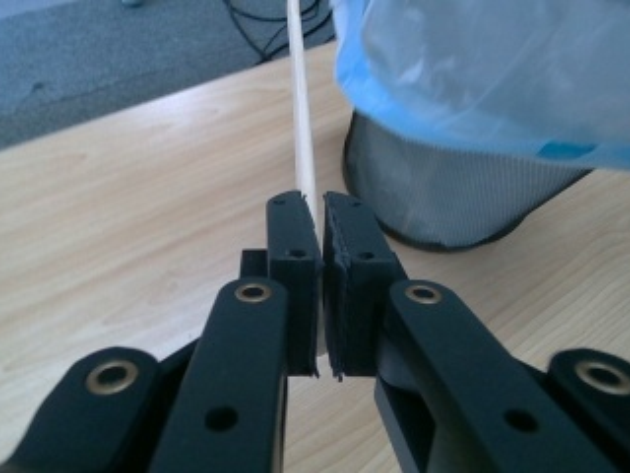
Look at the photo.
Operator: What's nearer the camera in this picture, the point at (26, 245) or the point at (75, 66)?
Robot: The point at (26, 245)
Operator: Who's closer to the camera, the point at (438, 332) or the point at (142, 272)?
Robot: The point at (438, 332)
Operator: The point at (355, 446) vs the point at (369, 359): is the first one farther from the camera? Answer yes or no.
Robot: Yes
Operator: Estimate the real-world distance between the point at (75, 66) and the point at (24, 95). (Unit: inches) No need to be exact.
Robot: 7 inches
Operator: From the camera, how far is the point at (24, 95) (inches)? No need to be exact.
Robot: 47 inches
Operator: What's the as-the-crow-flies distance from the point at (438, 332) to the point at (355, 446) (inches)? No need to be exact.
Robot: 12 inches
Operator: Based on this photo, what's the distance between the point at (369, 359) and the point at (26, 245) (inches)? No need to be exact.
Robot: 15 inches
